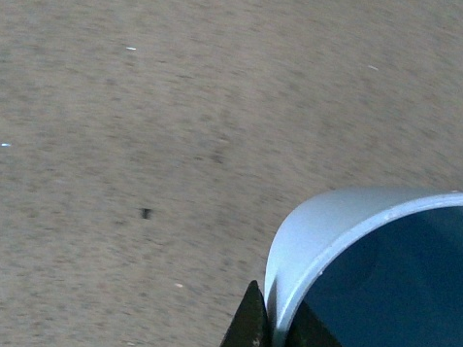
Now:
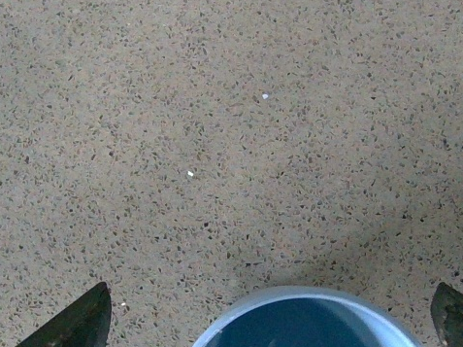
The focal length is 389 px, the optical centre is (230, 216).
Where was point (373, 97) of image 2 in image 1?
out of view
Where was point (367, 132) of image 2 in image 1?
out of view
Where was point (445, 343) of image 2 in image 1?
on the gripper
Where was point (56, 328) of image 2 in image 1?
on the gripper
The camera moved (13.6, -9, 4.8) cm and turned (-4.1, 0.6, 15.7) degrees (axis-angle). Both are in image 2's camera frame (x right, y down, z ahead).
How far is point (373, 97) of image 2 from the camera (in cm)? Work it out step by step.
In image 1: out of view, so can't triangulate
Estimated depth ≈ 22.1 cm
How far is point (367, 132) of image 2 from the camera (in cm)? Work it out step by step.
In image 1: out of view, so can't triangulate
Estimated depth ≈ 21.9 cm
